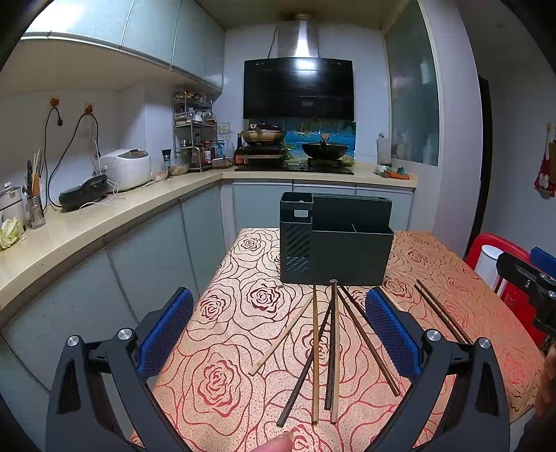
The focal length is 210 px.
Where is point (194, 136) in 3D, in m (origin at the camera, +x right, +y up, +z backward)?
(-0.602, 0.681, -1.360)

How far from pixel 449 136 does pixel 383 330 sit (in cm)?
113.3

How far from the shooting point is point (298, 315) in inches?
12.86

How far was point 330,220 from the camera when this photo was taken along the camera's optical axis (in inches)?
15.68

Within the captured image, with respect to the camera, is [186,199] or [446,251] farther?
[186,199]

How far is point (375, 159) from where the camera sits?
1.59m

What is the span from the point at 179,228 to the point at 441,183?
4.143ft

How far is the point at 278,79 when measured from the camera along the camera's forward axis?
134.7 cm

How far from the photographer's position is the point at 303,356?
25.2 centimetres

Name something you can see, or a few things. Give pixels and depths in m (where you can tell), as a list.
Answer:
- beige counter [86, 228]
- rose-patterned table [226, 333]: 0.291 m
- dark grey utensil holder [335, 244]: 0.369 m

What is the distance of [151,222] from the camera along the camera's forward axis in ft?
2.22

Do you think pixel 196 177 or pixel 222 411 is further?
pixel 196 177

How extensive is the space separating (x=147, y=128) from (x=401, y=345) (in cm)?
141.6

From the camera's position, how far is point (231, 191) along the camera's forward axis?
1.29 meters

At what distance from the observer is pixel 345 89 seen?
1.31 m

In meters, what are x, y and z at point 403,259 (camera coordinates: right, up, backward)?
(0.323, -0.074, -0.479)

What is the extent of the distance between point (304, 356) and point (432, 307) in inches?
10.37

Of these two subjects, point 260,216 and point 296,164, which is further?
point 296,164
